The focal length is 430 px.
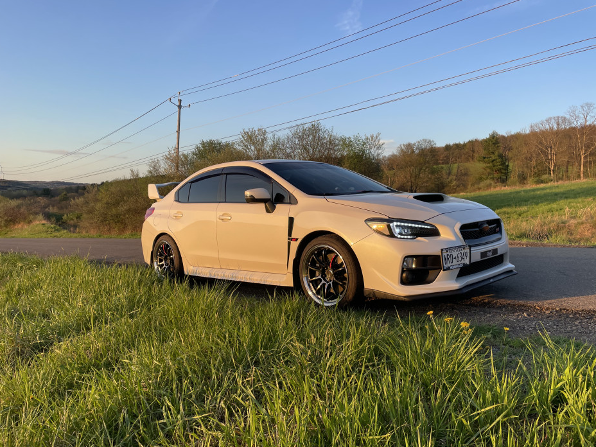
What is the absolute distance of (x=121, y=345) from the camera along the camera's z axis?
10.9 ft

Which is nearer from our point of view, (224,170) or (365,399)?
(365,399)

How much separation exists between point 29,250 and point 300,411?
1452 cm

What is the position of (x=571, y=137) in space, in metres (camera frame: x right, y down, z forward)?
(39.07, -12.36, 60.90)

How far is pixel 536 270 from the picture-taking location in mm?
5731

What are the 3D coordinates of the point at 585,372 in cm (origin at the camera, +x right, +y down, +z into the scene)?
(148, 77, 219)

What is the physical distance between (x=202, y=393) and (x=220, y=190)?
11.2 feet

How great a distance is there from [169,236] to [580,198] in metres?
30.9

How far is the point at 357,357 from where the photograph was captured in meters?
2.66

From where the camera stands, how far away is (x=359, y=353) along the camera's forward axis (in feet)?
8.81

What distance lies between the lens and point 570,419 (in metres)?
1.85

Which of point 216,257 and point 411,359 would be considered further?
point 216,257

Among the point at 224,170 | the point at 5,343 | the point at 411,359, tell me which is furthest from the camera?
the point at 224,170

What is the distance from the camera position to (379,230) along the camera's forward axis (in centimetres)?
385

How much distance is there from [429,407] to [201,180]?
15.1 feet

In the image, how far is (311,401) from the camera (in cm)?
216

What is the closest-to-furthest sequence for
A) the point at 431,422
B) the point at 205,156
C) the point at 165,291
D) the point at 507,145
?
the point at 431,422, the point at 165,291, the point at 205,156, the point at 507,145

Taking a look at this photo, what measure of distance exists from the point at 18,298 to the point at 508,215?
24936 mm

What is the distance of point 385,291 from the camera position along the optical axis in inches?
150

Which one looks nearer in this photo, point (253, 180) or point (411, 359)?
point (411, 359)

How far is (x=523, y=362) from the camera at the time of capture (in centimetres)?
262

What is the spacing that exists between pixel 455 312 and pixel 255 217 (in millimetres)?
2324

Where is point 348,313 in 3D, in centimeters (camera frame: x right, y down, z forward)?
(43, 76, 361)
